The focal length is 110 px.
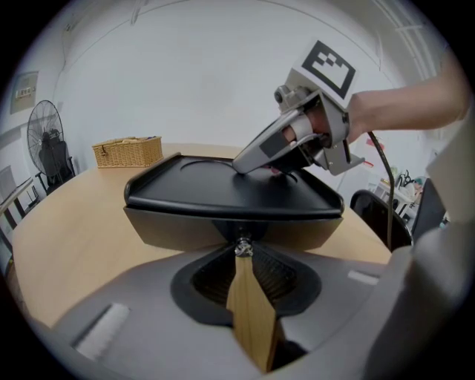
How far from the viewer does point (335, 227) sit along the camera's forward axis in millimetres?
125

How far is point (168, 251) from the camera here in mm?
128

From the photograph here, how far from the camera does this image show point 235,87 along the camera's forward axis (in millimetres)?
596

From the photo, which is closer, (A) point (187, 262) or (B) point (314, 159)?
(A) point (187, 262)

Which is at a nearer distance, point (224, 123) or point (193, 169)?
point (193, 169)

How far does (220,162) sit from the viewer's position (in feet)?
0.641

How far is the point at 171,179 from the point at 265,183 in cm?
11.7

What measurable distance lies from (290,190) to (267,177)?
0.132 ft

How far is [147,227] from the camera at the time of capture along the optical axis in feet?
0.308

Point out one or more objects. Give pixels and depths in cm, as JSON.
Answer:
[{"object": "small metal drawer knob", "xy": [240, 247], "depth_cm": 10.7}]

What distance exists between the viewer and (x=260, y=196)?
0.408 feet

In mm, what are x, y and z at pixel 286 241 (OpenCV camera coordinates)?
(61, 66, 127)

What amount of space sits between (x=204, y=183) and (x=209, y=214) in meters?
0.045

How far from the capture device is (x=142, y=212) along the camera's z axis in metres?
0.084

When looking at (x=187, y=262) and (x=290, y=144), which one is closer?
(x=187, y=262)

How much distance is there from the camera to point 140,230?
10.4cm

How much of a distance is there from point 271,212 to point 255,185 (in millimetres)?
38

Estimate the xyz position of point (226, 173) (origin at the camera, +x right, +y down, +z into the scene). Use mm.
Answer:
(-17, -21, 155)
